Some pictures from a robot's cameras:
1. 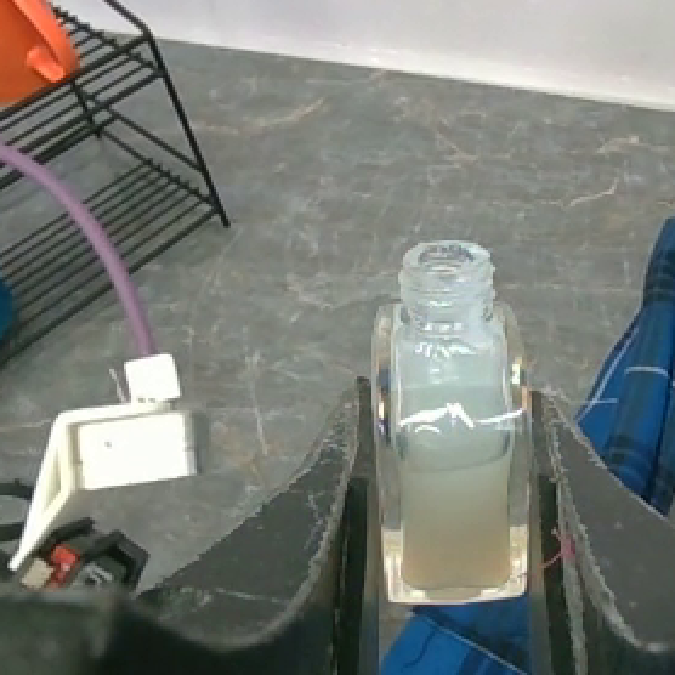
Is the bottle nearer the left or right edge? right
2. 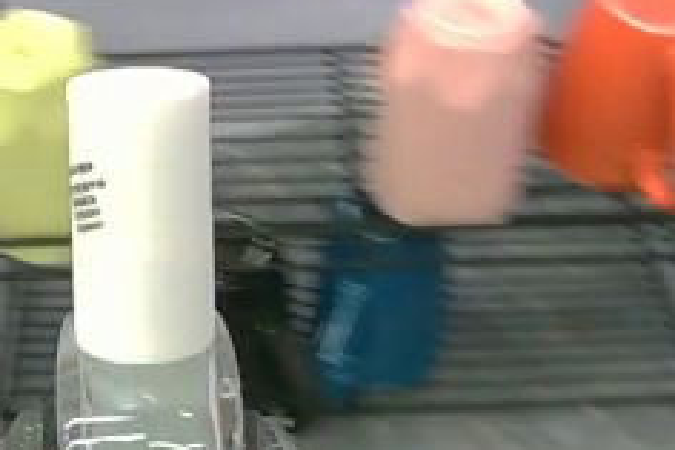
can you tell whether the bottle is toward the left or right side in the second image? left
